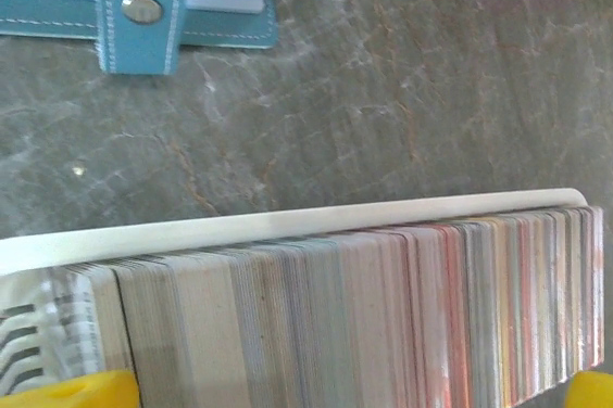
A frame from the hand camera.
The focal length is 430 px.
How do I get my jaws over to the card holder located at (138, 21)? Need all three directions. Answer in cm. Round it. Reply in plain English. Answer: 6 cm left, 7 cm up and 7 cm forward from the fingertips.
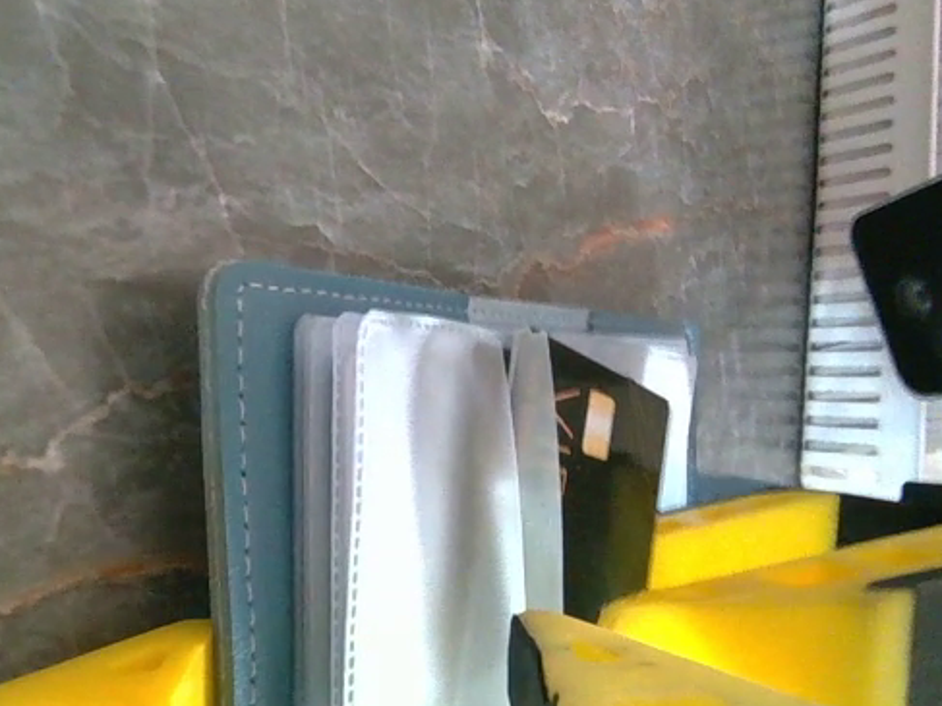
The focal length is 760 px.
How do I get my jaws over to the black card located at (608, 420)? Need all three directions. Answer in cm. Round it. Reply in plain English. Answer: 4 cm right, 1 cm up and 5 cm forward from the fingertips.
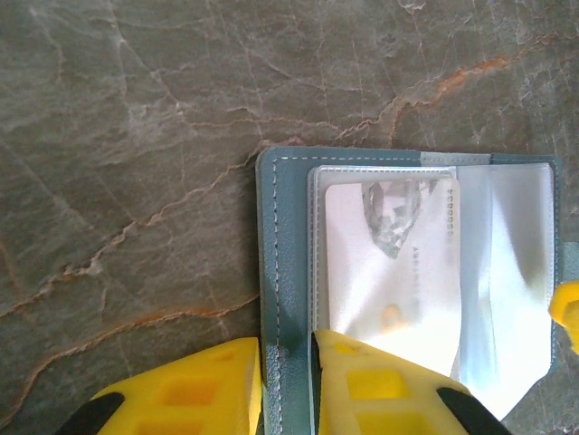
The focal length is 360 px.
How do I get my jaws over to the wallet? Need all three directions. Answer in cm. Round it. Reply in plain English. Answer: 8 cm right, 1 cm up and 6 cm forward from the fingertips.
